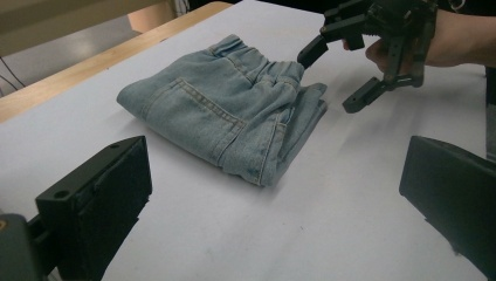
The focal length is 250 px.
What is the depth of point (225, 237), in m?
0.210
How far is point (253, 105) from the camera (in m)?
0.265
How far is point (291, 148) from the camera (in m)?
0.267
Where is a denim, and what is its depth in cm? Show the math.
Location: (226, 103)
Opposite edges: (170, 65), (304, 142)
Size in the image = sqrt((304 - 170)^2 + (142 - 65)^2) = 155 px
Real size ≈ 17.3 cm
Distance from the camera = focal length * real size / size in the image = 250 * 17.3 / 155 = 27.9 cm
